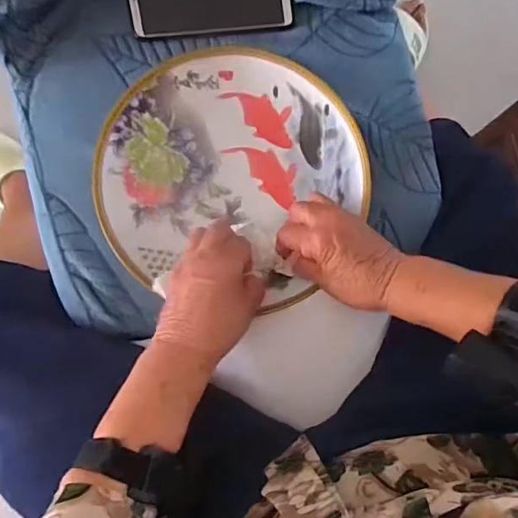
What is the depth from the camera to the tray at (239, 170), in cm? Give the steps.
Edge pixels: (93, 196), (359, 127)
Actual size across the line of sight ≈ 26.4 cm
Apparent size = √((359 - 93)² + (196 - 127)²) = 275 px
Focal length ≈ 480 px
Depth = focal length · actual size / apparent size = 480 · 26.4 / 275 = 46.1 cm
